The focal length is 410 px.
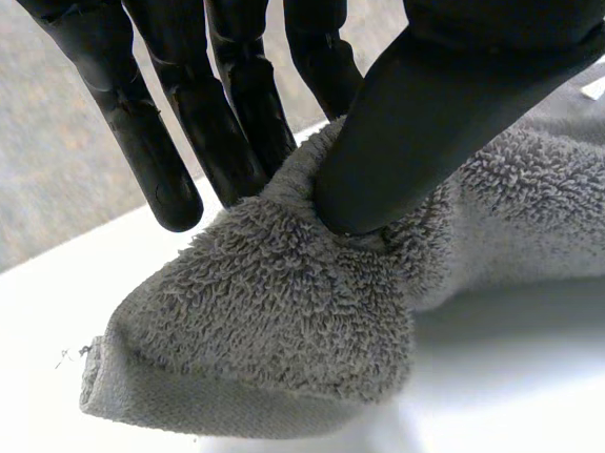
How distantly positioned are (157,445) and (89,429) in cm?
6.9

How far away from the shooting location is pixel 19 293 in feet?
1.874

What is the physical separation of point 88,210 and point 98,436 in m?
0.445

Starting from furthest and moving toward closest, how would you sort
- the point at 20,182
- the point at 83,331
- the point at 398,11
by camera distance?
the point at 398,11
the point at 20,182
the point at 83,331

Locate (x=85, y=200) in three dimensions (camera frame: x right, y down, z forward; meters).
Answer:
(-0.361, -0.044, 0.680)

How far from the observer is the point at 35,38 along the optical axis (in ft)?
1.936

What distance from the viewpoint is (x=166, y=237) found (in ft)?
1.926

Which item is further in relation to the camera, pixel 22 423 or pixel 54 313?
pixel 54 313

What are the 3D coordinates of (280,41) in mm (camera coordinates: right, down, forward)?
(-39, -325, 717)

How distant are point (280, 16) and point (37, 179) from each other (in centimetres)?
48.3

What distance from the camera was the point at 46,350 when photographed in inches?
17.43

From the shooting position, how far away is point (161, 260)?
539 mm

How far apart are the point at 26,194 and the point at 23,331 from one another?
0.858ft

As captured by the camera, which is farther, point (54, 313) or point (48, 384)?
point (54, 313)

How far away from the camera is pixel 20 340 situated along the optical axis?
471 millimetres

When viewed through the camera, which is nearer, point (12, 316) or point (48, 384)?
point (48, 384)

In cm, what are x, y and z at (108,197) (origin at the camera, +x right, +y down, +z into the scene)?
(-32.7, -5.0, 69.2)

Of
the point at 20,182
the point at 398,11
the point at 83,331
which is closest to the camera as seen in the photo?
the point at 83,331

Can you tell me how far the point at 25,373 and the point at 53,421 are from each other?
90mm

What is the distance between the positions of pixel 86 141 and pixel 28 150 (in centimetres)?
8.4

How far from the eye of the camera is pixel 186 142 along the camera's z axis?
710 mm

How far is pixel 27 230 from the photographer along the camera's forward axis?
0.663 meters

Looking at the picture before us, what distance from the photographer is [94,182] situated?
676 mm
